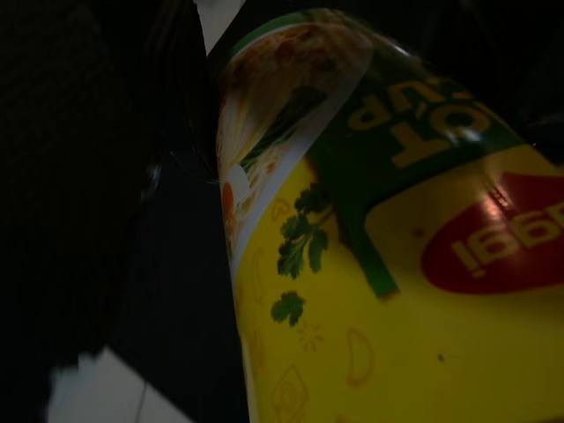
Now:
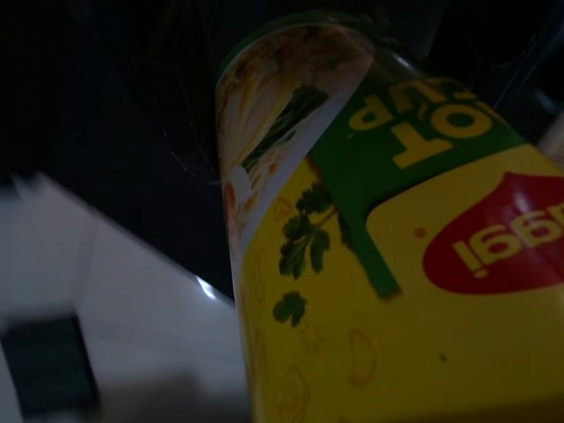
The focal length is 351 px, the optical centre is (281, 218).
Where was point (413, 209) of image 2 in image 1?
moved
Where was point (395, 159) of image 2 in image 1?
moved
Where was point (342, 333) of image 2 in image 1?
moved
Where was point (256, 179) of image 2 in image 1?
moved
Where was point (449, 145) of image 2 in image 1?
moved
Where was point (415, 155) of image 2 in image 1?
moved
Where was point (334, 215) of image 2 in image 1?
moved
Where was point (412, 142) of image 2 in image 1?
moved
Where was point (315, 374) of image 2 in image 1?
moved
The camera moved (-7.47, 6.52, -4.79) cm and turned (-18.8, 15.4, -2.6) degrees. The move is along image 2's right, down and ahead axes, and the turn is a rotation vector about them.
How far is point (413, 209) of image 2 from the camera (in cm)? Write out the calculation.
In image 1: it moved, so can't triangulate
Depth: about 5.8 cm
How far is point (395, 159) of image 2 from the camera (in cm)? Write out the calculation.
In image 1: it moved, so can't triangulate
Depth: about 6.0 cm
